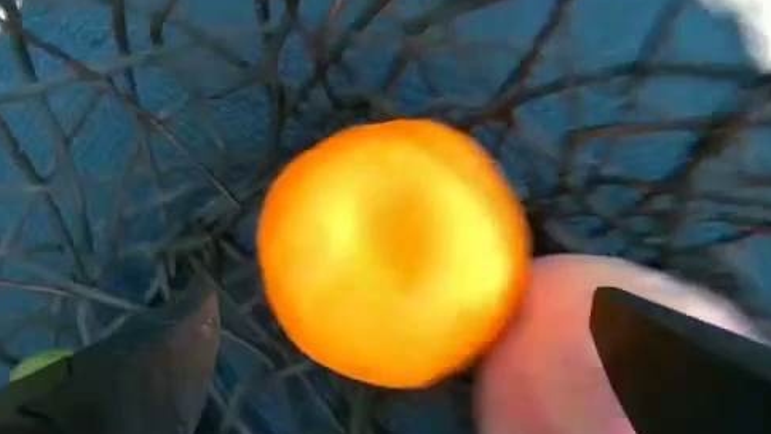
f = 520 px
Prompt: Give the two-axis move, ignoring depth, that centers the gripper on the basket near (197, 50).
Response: left: 7.9 centimeters; up: 4.7 centimeters

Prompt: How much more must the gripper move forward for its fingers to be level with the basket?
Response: 12.3 centimeters

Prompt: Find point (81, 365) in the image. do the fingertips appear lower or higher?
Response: higher

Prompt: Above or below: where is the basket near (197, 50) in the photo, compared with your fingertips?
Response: above

